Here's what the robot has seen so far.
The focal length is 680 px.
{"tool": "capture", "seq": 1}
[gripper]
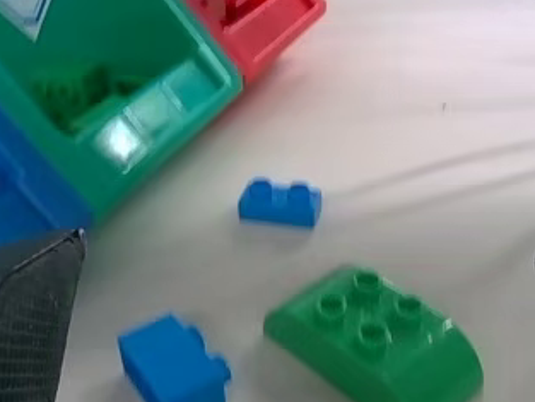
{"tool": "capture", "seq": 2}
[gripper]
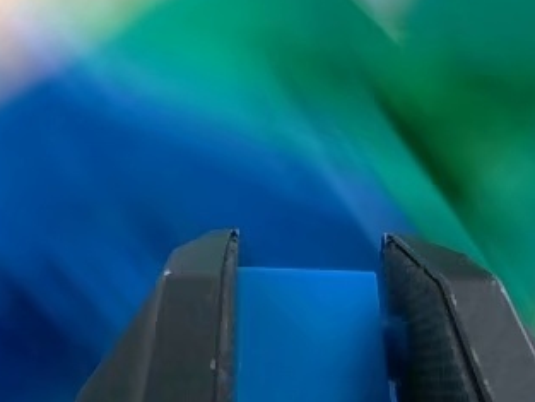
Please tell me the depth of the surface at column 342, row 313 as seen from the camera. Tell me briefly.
3.5 inches, roughly.
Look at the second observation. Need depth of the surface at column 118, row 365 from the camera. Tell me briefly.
Roughly 2.6 inches from the viewpoint.
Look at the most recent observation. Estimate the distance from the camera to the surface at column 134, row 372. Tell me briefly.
Its depth is about 2.6 inches.
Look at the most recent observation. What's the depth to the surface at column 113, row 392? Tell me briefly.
Close to 2.5 inches.
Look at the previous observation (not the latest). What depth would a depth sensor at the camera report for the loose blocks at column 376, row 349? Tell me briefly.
Estimated at 7.1 inches.
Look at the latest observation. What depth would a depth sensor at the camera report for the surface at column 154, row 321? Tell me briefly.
Close to 2.7 inches.
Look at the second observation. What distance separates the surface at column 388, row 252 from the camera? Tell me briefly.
Looks like 3.7 inches.
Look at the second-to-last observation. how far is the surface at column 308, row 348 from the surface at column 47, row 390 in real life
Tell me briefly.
4.8 inches or so.
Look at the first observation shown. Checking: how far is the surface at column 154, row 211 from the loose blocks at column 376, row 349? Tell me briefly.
I get 5.1 inches.
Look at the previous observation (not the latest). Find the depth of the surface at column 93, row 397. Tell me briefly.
I'd say 7.8 inches.
